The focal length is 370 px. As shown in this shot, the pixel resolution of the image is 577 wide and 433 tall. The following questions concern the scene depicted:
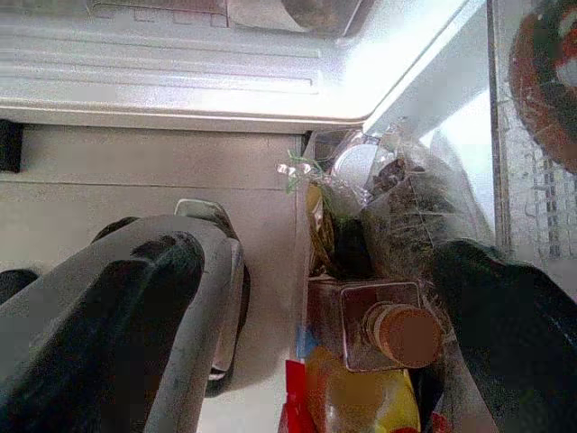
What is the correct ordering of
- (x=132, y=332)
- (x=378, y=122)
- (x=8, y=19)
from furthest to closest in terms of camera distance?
1. (x=8, y=19)
2. (x=378, y=122)
3. (x=132, y=332)

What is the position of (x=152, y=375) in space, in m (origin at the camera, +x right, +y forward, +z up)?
(-0.029, 0.078, -0.035)

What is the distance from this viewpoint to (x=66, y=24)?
1.508ft

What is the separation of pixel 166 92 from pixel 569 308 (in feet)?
1.610

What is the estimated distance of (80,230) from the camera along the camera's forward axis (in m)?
0.532

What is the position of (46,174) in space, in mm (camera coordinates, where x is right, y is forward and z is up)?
(-359, 532, 56)

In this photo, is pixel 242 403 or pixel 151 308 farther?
pixel 242 403

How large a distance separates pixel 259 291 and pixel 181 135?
267 millimetres

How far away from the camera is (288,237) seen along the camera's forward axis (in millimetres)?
572

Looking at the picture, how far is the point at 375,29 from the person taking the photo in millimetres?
449

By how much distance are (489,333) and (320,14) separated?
1.564 ft

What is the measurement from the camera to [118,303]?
0.065 m

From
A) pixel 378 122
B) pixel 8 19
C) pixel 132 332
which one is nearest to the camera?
pixel 132 332

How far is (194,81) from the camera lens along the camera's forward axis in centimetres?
47.5

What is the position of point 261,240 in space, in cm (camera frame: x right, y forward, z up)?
(-4.4, 56.4, -4.3)

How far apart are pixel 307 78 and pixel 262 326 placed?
1.199ft

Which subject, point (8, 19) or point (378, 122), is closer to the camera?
point (378, 122)

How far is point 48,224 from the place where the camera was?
528 mm

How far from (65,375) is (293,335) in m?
0.532

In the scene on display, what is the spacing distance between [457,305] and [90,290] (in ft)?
0.266

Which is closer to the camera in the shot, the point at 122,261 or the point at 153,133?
the point at 122,261

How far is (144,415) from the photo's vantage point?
0.073 metres

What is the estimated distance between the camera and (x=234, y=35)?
482mm
